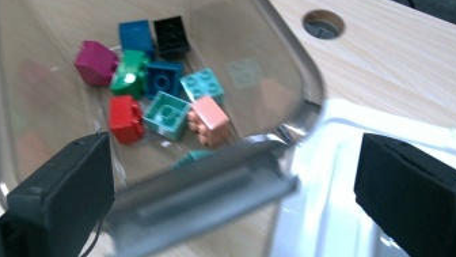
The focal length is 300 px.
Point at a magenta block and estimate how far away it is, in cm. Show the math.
Location: (97, 61)
Opposite edges: (87, 82), (104, 46)
Size in pixels = √((104 − 87)² + (82 − 46)²) = 40 px
Physical size ≈ 4.0 cm
Depth = focal length × physical size ÷ size in pixels = 300 × 4.0 ÷ 40 = 30.0 cm
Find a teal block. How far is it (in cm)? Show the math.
Location: (168, 109)
Opposite edges: (150, 106), (186, 124)
Size in pixels = √((186 − 150)² + (124 − 106)²) = 40 px
Physical size ≈ 3.7 cm
Depth = focal length × physical size ÷ size in pixels = 300 × 3.7 ÷ 40 = 27.8 cm
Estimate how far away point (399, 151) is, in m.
0.078
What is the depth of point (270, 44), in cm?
18.1
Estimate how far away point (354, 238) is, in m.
0.235
